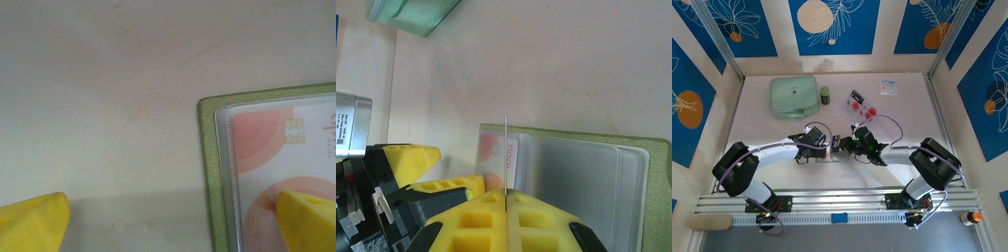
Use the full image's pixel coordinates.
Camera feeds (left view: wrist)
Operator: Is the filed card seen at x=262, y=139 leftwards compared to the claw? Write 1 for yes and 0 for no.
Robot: 0
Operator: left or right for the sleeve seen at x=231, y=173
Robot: right
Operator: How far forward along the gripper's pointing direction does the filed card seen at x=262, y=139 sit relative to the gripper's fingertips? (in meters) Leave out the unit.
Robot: 0.013
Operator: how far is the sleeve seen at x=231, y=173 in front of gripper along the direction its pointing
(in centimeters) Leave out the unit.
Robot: 0.7
